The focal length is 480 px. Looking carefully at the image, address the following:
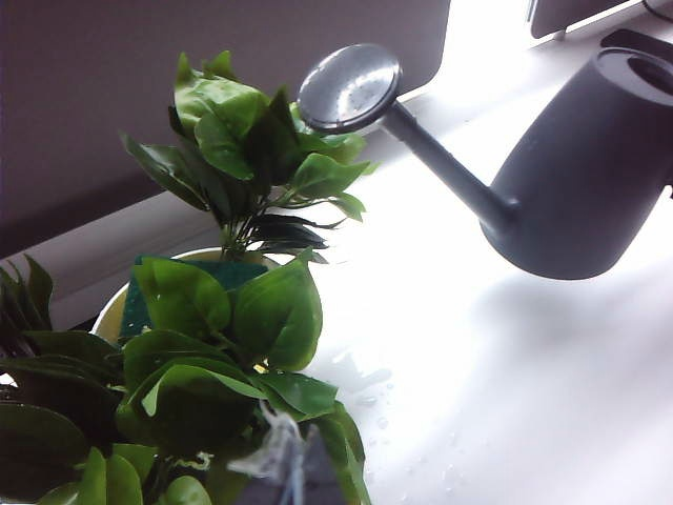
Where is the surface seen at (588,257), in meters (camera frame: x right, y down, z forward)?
(0.208, 0.003, 0.410)

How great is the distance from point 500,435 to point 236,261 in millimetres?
278

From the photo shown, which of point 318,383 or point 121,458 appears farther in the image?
point 318,383

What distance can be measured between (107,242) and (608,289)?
1.886ft

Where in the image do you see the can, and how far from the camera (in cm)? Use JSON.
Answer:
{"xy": [589, 179], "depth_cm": 36.9}

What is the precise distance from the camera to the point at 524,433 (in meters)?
0.43

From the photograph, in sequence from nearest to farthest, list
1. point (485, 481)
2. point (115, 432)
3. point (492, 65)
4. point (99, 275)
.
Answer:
point (115, 432), point (485, 481), point (99, 275), point (492, 65)

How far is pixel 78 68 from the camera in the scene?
45.8 centimetres

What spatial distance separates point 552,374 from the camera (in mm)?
464

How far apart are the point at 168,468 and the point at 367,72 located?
273mm

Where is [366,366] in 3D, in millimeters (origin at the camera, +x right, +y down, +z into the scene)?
(21, 113, 477)

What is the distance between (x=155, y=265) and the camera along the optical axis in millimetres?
230

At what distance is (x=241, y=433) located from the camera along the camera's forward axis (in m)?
0.23

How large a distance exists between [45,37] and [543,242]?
47.4cm

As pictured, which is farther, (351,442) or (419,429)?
(419,429)

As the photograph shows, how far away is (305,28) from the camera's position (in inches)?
22.38

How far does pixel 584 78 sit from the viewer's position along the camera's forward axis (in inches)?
14.31

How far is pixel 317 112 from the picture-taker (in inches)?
13.28
